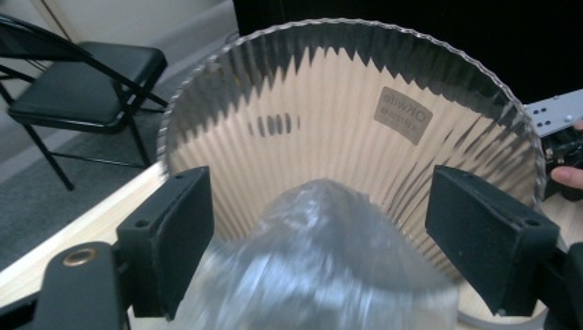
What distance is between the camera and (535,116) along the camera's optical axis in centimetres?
34.3

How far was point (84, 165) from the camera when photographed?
1296 millimetres

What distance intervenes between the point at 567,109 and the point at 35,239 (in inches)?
60.14

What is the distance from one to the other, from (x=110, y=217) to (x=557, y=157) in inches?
22.61

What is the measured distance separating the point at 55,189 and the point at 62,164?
12.6 centimetres

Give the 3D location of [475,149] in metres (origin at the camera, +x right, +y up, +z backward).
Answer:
(0.125, 0.011, -0.203)

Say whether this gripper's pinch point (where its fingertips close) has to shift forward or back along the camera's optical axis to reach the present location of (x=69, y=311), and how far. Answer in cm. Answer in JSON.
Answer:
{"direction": "back", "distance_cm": 6.4}

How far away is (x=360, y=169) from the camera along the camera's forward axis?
0.928ft

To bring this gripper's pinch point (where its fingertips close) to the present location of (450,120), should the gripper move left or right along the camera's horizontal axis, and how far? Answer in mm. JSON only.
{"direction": "right", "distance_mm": 108}

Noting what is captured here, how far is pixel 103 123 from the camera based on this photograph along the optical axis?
886 millimetres

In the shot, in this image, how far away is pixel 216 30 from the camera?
1.802 m

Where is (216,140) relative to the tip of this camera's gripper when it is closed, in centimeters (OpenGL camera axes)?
(-6.6, 2.6, -11.0)

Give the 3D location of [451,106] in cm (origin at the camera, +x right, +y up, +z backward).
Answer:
(11.8, 4.3, -21.9)

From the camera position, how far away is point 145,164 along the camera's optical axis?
102.9 cm

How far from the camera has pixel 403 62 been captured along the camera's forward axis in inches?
9.23

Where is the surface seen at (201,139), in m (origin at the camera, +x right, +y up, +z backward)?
(-0.064, 0.018, -0.210)

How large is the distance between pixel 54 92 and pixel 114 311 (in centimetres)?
118.7

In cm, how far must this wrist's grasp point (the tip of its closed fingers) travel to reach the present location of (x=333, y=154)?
17.5

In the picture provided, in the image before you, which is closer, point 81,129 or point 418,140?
point 418,140

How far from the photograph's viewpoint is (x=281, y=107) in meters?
0.258

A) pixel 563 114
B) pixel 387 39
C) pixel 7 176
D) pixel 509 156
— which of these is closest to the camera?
pixel 509 156

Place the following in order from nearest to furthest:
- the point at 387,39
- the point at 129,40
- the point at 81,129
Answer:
1. the point at 387,39
2. the point at 81,129
3. the point at 129,40

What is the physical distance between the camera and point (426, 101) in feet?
0.766

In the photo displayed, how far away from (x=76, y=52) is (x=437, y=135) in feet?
2.726

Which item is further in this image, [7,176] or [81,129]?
[7,176]

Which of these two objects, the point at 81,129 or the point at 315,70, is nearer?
the point at 315,70

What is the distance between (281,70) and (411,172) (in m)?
0.139
